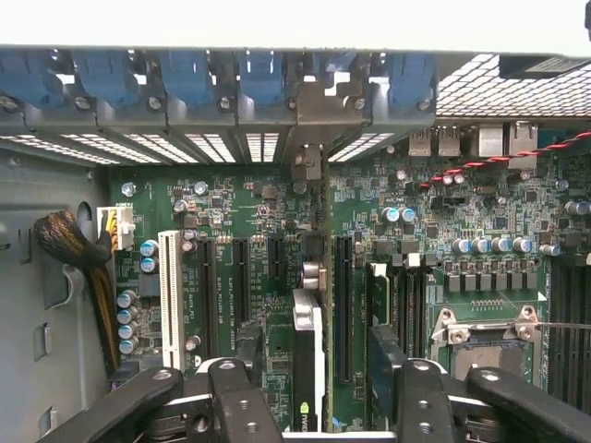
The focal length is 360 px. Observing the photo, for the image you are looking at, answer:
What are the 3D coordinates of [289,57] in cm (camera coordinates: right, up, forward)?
(-0.1, 4.9, 10.5)

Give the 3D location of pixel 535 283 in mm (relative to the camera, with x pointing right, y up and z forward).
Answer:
(155, -37, 232)

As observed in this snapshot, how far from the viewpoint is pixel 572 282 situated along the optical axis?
0.237m

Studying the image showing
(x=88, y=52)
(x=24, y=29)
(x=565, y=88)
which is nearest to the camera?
(x=24, y=29)

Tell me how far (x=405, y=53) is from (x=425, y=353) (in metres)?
0.205

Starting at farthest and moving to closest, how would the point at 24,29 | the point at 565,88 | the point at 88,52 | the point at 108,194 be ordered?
the point at 108,194 → the point at 565,88 → the point at 88,52 → the point at 24,29

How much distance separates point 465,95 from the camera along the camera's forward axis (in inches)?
6.08

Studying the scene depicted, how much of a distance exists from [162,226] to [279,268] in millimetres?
74

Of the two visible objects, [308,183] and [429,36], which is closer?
[429,36]

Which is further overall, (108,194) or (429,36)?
(108,194)

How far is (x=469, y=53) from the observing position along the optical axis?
0.245 ft

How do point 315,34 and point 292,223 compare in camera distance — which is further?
point 292,223

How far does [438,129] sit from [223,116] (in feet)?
0.488

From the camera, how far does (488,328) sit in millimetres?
230

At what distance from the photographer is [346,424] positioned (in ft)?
0.762

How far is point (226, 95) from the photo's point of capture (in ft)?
0.351

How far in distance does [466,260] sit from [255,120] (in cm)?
18.1

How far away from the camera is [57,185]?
0.171 meters

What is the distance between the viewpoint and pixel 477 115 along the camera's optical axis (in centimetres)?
19.2

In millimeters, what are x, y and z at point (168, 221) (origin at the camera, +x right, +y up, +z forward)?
(-75, 3, 217)

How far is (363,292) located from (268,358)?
7.2cm

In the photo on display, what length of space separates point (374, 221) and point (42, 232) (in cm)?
17.2

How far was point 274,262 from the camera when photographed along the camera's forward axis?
0.720ft
